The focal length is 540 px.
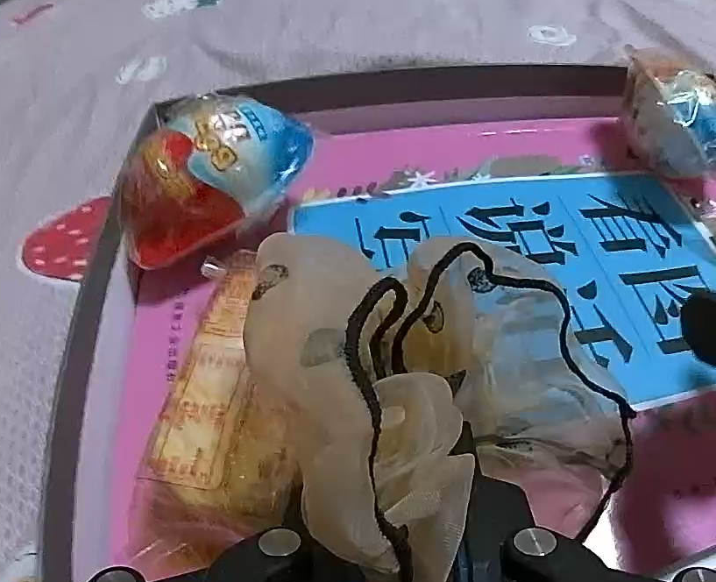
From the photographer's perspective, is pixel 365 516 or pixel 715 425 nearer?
pixel 365 516

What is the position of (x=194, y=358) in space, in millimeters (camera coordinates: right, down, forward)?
(-41, 17, 131)

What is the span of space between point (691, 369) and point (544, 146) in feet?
0.421

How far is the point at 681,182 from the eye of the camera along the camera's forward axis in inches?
8.48

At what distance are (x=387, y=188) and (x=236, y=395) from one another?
12.4cm

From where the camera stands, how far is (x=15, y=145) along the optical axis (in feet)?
0.869

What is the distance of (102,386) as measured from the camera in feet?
0.485

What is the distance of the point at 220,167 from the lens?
17.1 centimetres

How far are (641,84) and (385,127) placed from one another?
0.393 feet

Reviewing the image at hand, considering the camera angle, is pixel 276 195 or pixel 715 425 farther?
pixel 276 195

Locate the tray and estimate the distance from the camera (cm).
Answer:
(89, 328), 15.1 cm

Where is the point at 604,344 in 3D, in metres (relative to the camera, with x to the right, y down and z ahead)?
(0.077, 0.017, 0.158)

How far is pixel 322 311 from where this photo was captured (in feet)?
0.291

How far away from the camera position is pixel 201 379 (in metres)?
0.126

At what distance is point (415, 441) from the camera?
88 mm

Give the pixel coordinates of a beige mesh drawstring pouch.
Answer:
(369, 399)

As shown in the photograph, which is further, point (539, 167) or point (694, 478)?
point (539, 167)

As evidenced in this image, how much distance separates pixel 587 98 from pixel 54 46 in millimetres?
412

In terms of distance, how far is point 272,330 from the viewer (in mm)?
85
